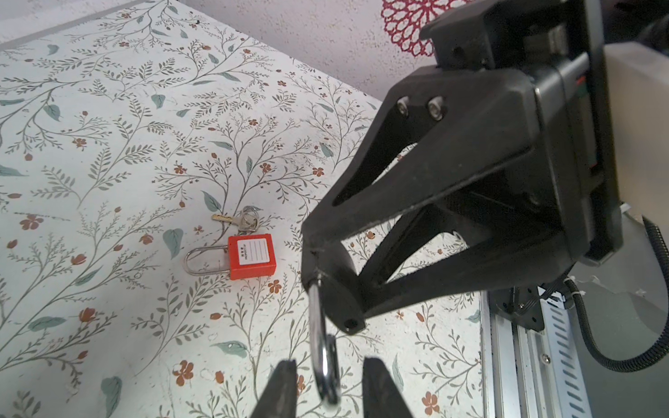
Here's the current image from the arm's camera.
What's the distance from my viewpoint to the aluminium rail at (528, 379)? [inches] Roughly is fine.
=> Around 14 in
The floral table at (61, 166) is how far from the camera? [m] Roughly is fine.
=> Around 0.33 m
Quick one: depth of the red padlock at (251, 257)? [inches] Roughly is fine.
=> Around 12 in
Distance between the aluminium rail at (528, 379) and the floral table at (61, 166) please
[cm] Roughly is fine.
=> Around 56 cm
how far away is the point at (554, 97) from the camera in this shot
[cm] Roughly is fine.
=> Around 9 cm
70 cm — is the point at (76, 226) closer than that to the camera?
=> Yes
